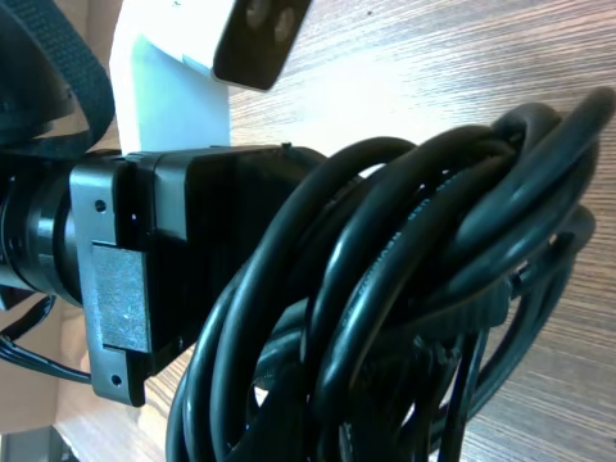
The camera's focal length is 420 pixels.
farther object (point x=50, y=112 | point x=320, y=342): point x=50, y=112
point x=442, y=152 distance from viewpoint: 83 mm
sensor-to-point x=239, y=385 distance: 85 mm
deeper of point x=571, y=54 and point x=170, y=48: point x=571, y=54
point x=457, y=145 depth (from camera): 84 mm
point x=571, y=54 to point x=170, y=48 straight line: 206 mm
measured distance point x=320, y=342 to point x=457, y=145: 48 mm
